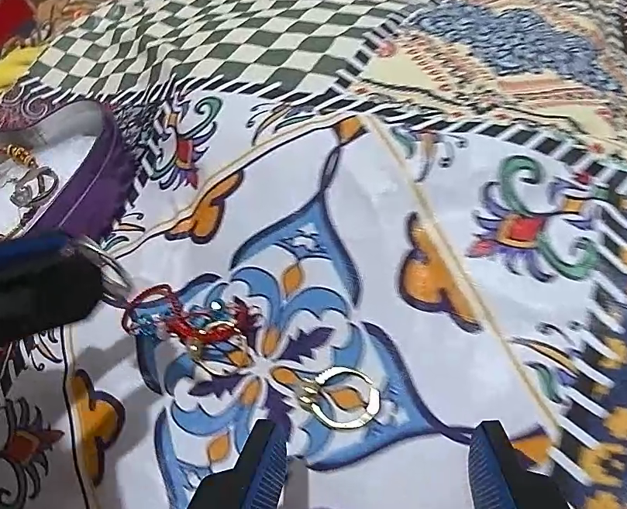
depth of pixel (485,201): 15 cm
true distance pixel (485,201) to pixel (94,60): 27 cm
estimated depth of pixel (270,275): 17 cm
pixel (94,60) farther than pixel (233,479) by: 19 cm
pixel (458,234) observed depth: 15 cm
